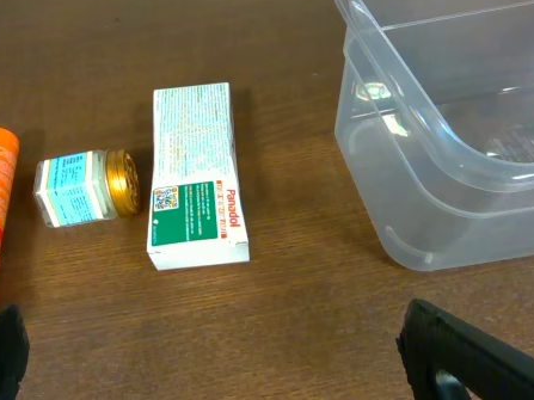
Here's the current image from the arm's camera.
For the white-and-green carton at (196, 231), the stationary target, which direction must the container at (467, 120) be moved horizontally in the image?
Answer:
left
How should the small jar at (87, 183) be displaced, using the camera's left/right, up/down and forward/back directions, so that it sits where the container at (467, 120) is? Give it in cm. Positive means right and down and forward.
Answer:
23.8, -4.3, 4.5
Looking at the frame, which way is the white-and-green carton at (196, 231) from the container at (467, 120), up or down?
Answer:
down
